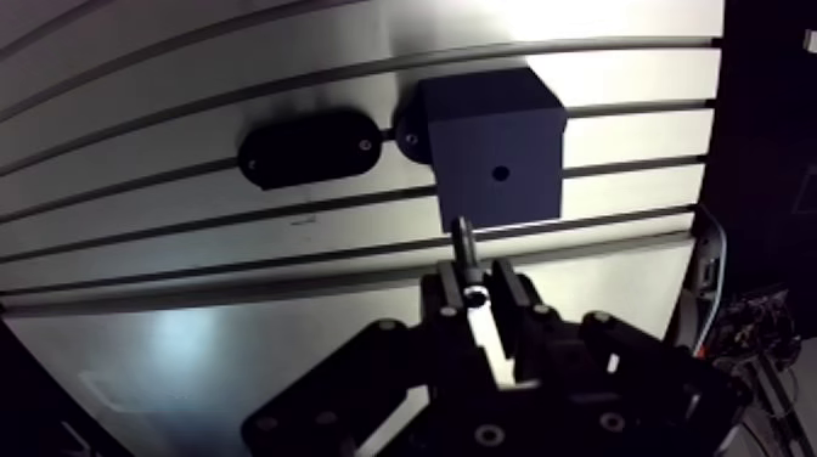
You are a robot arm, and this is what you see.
Does the black oval block stretch wider than 0.7 inches?
yes
